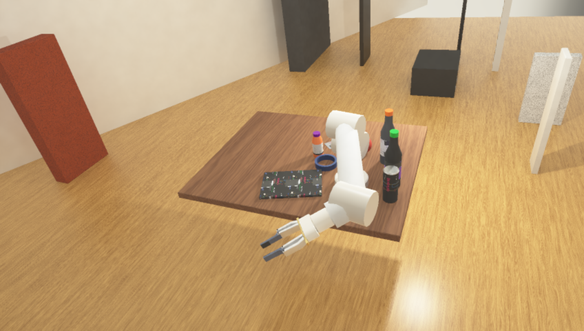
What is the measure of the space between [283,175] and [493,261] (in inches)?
43.98

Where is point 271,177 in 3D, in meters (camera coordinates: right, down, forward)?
(-0.082, 0.049, 1.562)

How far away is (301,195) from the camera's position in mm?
1448

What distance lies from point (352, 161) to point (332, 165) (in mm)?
442

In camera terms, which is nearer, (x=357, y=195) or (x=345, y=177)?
(x=357, y=195)

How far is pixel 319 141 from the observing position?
5.306 feet

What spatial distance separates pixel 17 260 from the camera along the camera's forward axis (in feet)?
7.285

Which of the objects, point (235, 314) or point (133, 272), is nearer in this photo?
point (235, 314)

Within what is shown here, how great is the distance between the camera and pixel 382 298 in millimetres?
1748

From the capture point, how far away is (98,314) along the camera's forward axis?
6.069ft

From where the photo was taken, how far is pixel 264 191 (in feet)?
4.897

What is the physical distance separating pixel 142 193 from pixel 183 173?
12.10 inches

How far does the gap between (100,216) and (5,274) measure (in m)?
0.563

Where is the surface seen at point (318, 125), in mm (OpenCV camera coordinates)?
(130, -198, 1898)

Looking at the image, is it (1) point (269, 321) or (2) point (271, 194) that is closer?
(2) point (271, 194)

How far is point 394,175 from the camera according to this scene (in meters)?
1.297

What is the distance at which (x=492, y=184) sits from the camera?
230.2 cm

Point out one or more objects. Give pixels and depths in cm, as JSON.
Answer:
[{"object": "book", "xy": [291, 184], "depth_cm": 151.0}, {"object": "can", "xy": [390, 184], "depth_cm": 131.7}, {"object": "bottle", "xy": [317, 144], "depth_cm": 162.1}]
